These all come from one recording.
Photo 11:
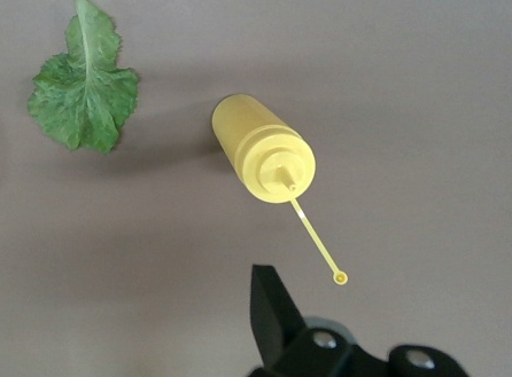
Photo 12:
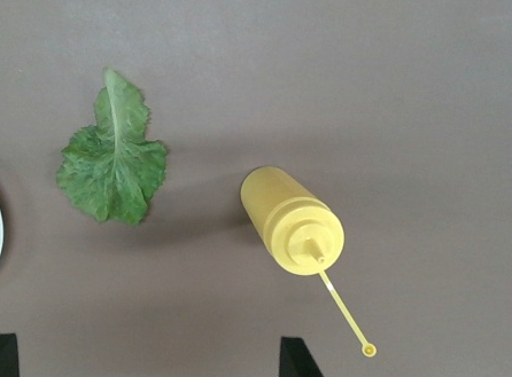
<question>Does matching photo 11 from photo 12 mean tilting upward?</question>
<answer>No</answer>
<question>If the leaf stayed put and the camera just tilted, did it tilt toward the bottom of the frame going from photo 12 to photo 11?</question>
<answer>Yes</answer>
